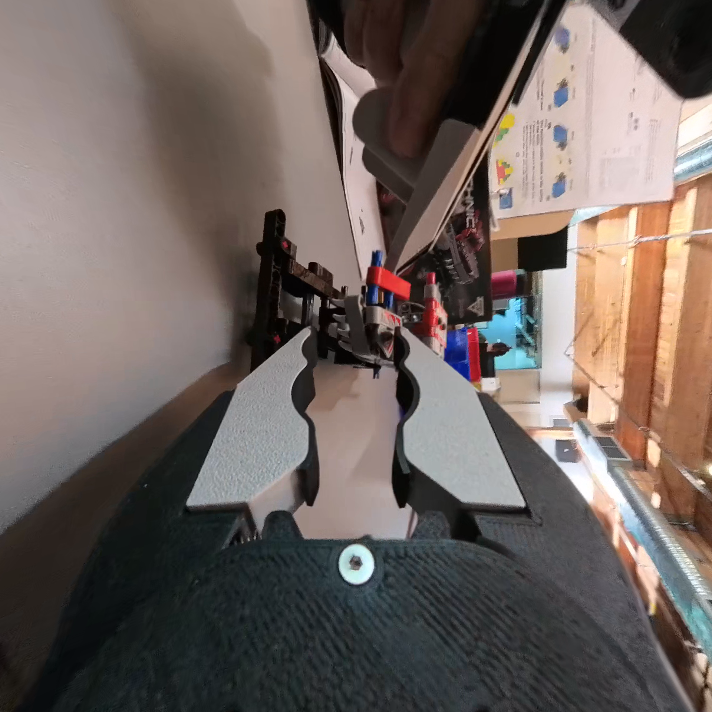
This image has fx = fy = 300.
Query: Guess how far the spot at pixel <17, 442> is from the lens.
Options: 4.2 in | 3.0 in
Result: 3.0 in
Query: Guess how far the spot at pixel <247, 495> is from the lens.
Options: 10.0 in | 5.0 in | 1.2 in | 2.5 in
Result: 2.5 in
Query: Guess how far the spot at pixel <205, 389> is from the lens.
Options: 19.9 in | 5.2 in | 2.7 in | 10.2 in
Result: 5.2 in
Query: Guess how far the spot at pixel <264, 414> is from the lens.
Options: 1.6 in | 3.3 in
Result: 3.3 in
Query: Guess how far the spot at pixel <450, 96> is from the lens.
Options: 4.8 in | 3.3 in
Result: 4.8 in
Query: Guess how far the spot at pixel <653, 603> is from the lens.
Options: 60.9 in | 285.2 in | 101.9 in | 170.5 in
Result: 170.5 in
